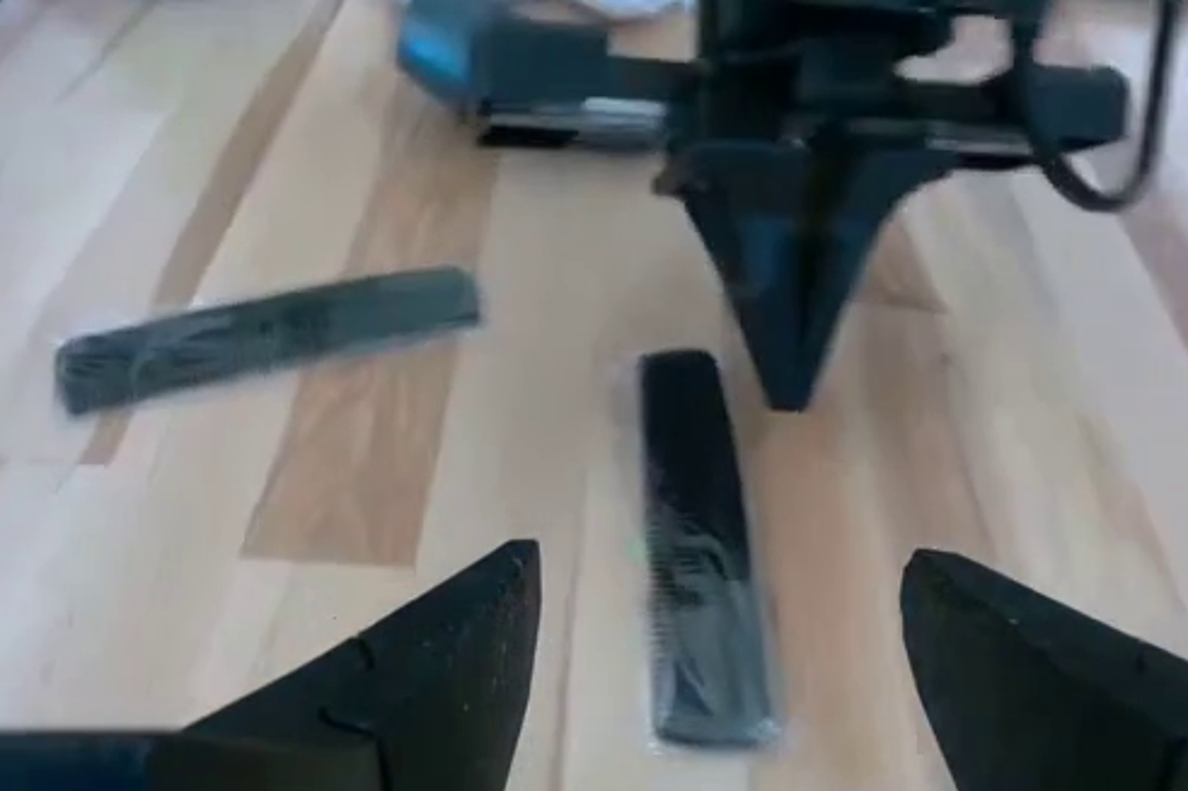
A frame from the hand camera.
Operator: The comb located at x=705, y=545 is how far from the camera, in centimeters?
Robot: 22.0
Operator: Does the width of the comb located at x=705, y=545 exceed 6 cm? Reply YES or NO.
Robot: NO
